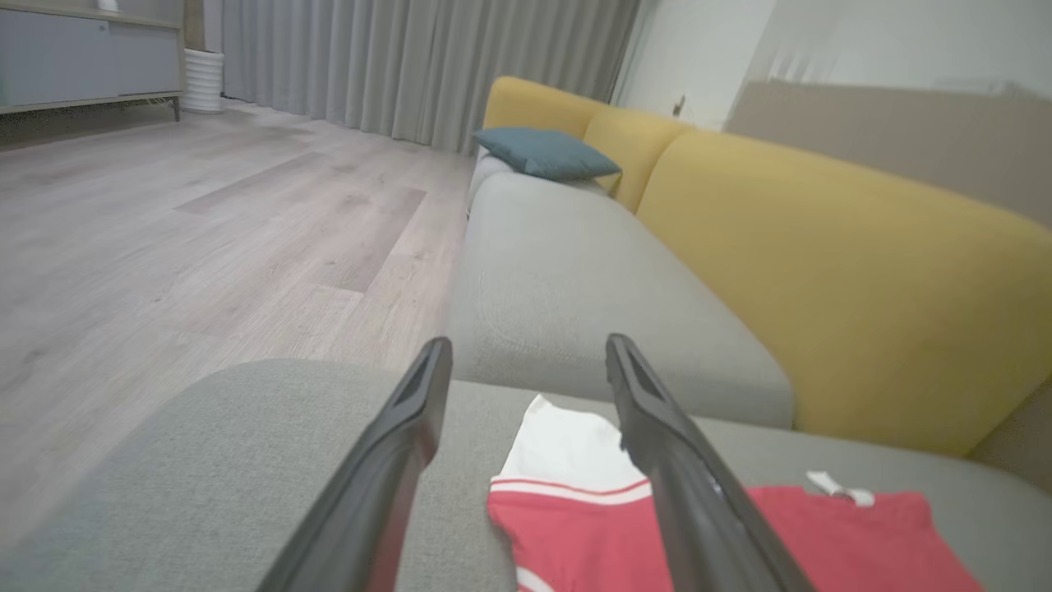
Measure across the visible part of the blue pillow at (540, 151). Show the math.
True span ≈ 62.9 cm
Endpoints: (475, 137), (620, 170)
Span in the image = √((620 − 475)² + (170 − 137)²) = 149 px
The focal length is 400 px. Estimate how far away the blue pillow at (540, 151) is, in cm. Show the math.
Distance = focal length × true span ÷ span in the image = 400 × 62.9 ÷ 149 = 168.9 cm
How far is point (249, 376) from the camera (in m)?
0.354
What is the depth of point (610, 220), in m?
1.188
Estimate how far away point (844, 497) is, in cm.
35.7
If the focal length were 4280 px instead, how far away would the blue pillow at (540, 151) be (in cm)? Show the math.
Distance = focal length × true span ÷ span in the image = 4280 × 62.9 ÷ 149 = 1806.8 cm
